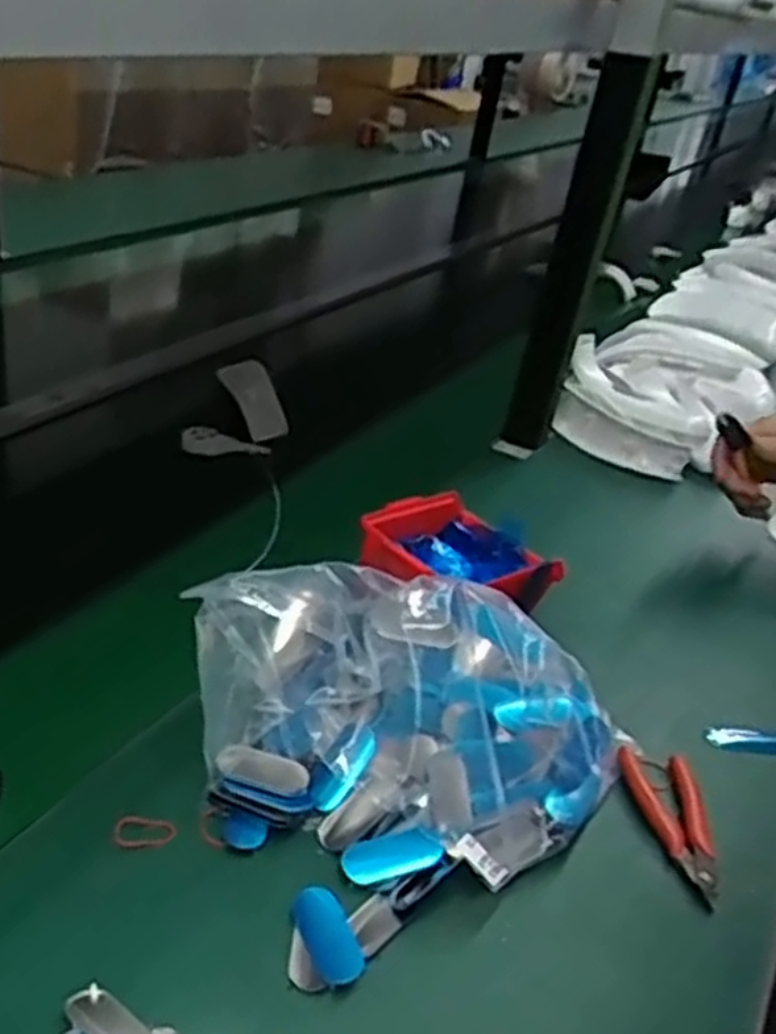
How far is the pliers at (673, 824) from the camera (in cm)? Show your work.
Edges: (619, 743), (713, 908)
Physical span across the line of sight: about 12.3 cm
Span in the image = sqrt((713 - 619)^2 + (908 - 743)^2) = 190 px
Focal length: about 950 px
Depth = focal length * physical span / span in the image = 950 * 12.3 / 190 = 61.5 cm
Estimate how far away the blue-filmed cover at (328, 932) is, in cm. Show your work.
Edges: (306, 887), (349, 986)
Physical span across the line of sight: about 5.8 cm
Span in the image = sqrt((349 - 306)^2 + (986 - 887)^2) = 108 px
Depth = focal length * physical span / span in the image = 950 * 5.8 / 108 = 51.0 cm
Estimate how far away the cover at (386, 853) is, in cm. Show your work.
Edges: (342, 871), (441, 841)
Physical span across the line of sight: about 6.1 cm
Span in the image = sqrt((441 - 342)^2 + (871 - 841)^2) = 103 px
Depth = focal length * physical span / span in the image = 950 * 6.1 / 103 = 56.3 cm
